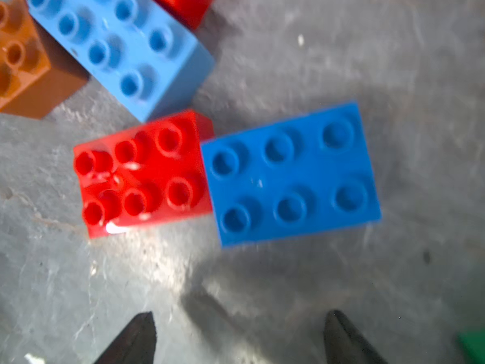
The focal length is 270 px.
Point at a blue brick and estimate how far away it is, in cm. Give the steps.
Pixel: (290, 174)
Edge pixels: (210, 195), (369, 160)
Apparent span = √((369 − 210)² + (195 − 160)²) = 163 px
Actual span ≈ 4.8 cm
Distance = focal length × actual span / apparent span = 270 × 4.8 / 163 = 8.0 cm
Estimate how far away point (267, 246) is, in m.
0.10
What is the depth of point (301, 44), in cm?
9.8
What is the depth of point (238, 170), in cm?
8.5
